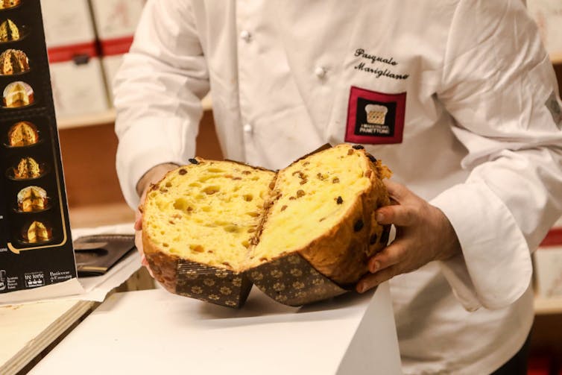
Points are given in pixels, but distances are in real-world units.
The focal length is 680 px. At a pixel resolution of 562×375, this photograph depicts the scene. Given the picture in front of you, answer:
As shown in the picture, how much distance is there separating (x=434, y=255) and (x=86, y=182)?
183 centimetres

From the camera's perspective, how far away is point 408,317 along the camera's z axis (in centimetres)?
109

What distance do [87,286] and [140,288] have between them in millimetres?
84

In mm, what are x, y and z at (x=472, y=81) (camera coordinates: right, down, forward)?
(264, -146, 945)

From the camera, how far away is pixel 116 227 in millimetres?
1244

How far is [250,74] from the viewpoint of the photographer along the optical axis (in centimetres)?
108

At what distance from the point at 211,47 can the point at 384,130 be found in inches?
13.5

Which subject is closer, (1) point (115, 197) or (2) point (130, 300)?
(2) point (130, 300)

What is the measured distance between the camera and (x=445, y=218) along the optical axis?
33.8 inches

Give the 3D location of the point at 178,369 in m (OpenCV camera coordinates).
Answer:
(-0.10, 0.18, 0.68)

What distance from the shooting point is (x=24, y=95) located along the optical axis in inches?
34.9

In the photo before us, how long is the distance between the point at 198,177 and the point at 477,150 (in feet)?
1.32

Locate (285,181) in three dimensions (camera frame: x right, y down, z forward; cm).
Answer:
(1, -1, 86)

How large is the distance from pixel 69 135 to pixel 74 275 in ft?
5.20

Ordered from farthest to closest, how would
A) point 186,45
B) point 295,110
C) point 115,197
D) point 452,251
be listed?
1. point 115,197
2. point 186,45
3. point 295,110
4. point 452,251

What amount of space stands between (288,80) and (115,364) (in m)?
0.51

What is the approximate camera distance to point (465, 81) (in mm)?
949

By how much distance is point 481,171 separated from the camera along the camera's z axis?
94 centimetres

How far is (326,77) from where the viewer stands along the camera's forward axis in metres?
1.01

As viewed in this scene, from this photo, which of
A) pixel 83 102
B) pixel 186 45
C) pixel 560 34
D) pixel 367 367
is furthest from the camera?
pixel 83 102

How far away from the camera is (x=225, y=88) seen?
1.15 metres

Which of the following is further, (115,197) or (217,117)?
(115,197)

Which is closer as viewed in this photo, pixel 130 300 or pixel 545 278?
pixel 130 300
